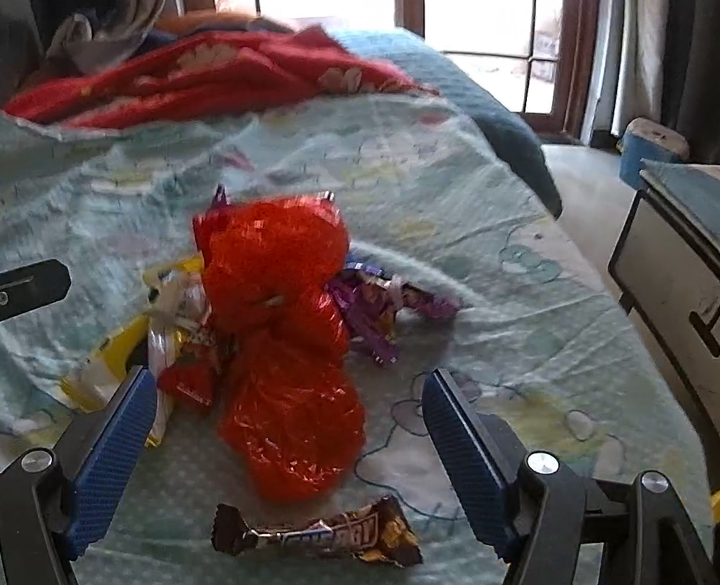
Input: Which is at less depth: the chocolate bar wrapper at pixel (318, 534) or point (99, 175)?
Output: The chocolate bar wrapper at pixel (318, 534), I think.
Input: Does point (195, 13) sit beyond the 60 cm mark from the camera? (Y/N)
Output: Y.
